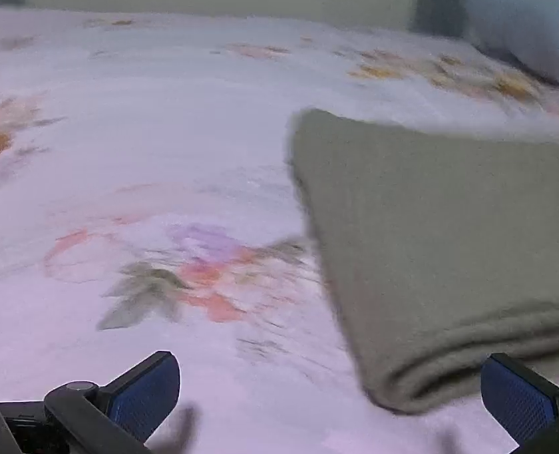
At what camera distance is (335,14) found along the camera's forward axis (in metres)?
1.78

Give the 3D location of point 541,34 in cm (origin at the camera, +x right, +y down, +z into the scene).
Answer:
(60.0, -45.9, 98.7)

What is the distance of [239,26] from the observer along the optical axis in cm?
107.0

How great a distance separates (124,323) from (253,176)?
0.597ft

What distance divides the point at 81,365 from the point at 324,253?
5.83 inches

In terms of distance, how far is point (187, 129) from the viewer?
45.7 cm

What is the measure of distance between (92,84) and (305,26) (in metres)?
0.74

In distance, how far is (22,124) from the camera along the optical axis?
444 mm

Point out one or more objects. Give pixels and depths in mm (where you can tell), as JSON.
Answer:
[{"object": "pink floral bed", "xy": [79, 177], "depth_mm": 343}, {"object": "folded grey knitted pants", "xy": [472, 237]}]

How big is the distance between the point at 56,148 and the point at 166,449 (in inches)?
12.31

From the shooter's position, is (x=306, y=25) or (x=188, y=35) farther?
(x=306, y=25)

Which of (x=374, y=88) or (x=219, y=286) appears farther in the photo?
(x=374, y=88)

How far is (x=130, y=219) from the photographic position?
0.30 metres

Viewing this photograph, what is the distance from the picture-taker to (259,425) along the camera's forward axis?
0.18m

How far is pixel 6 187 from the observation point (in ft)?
1.06

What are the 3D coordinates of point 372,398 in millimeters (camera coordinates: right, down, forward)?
(38, 71, 196)

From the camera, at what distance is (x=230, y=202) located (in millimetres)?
329

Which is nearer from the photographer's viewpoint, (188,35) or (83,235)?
(83,235)
